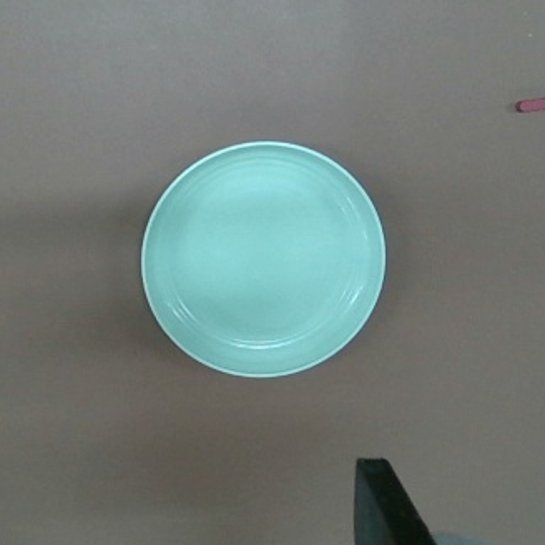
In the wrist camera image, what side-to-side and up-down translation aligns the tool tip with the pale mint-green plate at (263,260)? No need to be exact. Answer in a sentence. In the wrist camera view, aligning the jaws with the pale mint-green plate at (263,260) takes a move of 56 millimeters to the right and 4 millimeters up.
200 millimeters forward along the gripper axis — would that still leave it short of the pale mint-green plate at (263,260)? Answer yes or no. Yes.
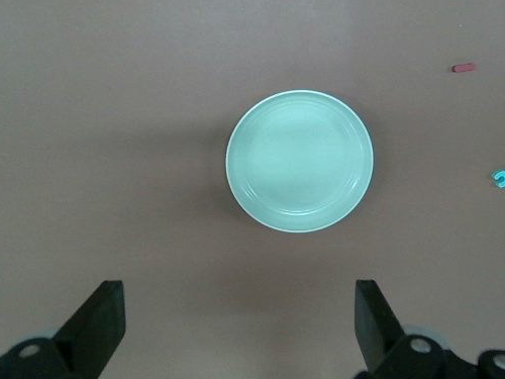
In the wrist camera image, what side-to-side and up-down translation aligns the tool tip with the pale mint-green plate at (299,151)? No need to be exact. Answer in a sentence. In the wrist camera view, aligning the jaws with the pale mint-green plate at (299,151) takes a move of 56 millimeters to the right and 15 millimeters up.
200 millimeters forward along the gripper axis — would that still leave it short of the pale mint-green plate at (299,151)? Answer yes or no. Yes.
